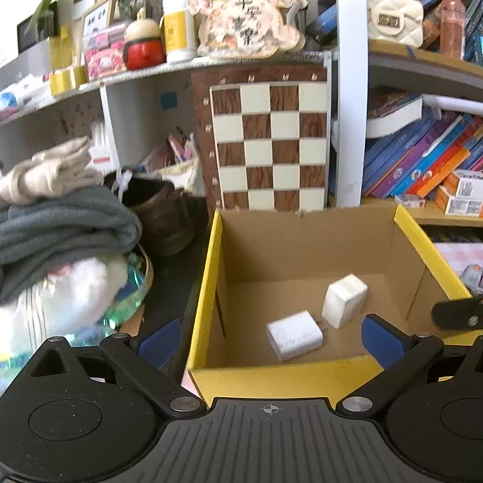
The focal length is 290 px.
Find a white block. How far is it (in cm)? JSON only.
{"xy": [345, 297], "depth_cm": 31.5}
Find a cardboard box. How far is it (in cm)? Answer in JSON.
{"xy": [272, 265], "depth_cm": 40.1}
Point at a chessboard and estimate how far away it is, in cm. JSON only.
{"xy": [270, 128], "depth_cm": 30.5}
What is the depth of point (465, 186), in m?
0.456
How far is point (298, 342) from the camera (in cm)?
30.0
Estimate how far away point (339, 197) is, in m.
0.454
